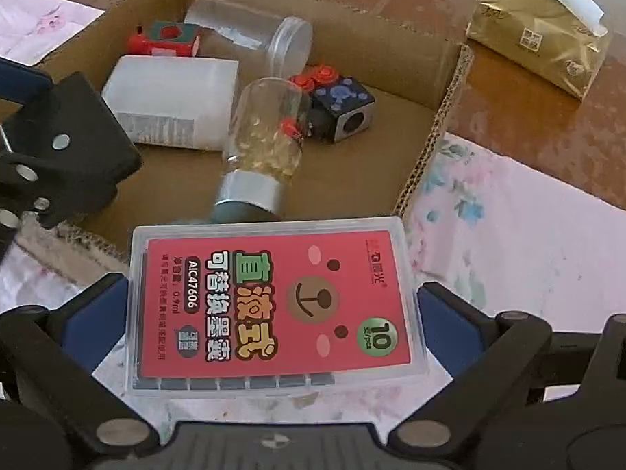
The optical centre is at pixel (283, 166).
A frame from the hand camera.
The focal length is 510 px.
Report x, y, z in mm for the red label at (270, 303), relative to the camera, with axes x right, y down, z forward.
=> -1, 37, 134
